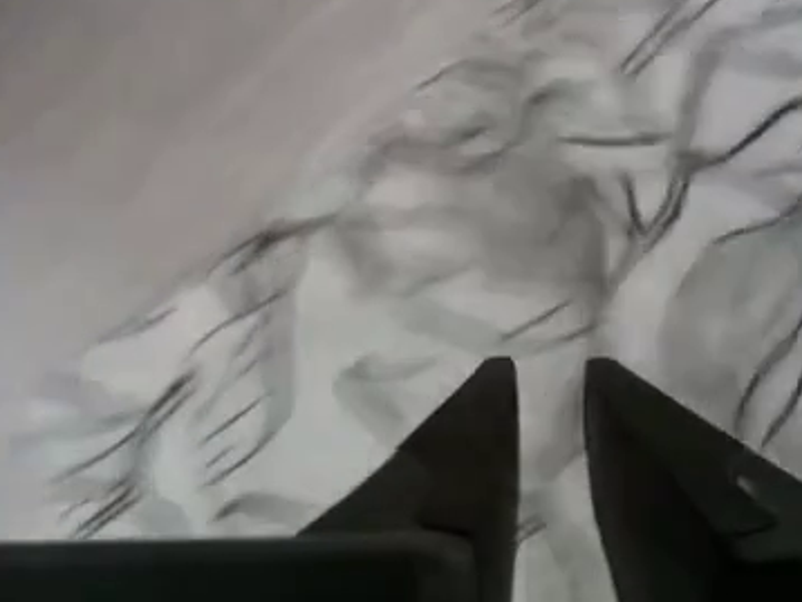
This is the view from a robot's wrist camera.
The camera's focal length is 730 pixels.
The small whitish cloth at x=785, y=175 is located 9 cm from the end effector's fingertips.
